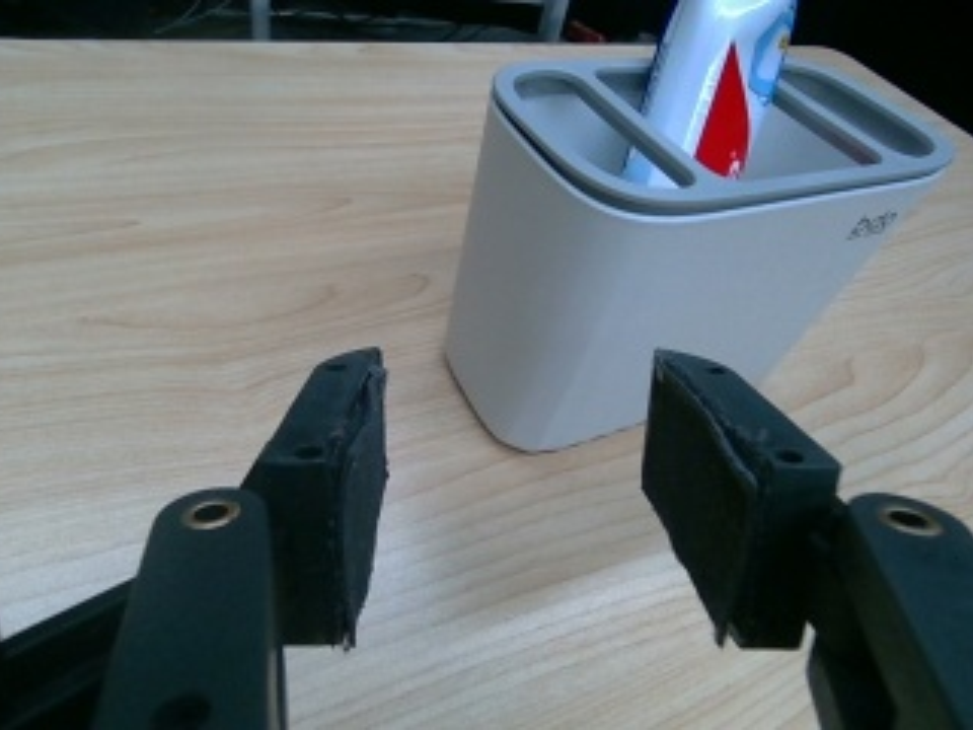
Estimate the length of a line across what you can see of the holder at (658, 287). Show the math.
True span: about 13.7 cm
Edge pixels: (462, 257), (869, 251)
Apparent span = sqrt((869 - 462)^2 + (257 - 251)^2) = 407 px
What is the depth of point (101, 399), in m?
0.23
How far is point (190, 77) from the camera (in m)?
0.38
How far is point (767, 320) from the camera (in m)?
0.23
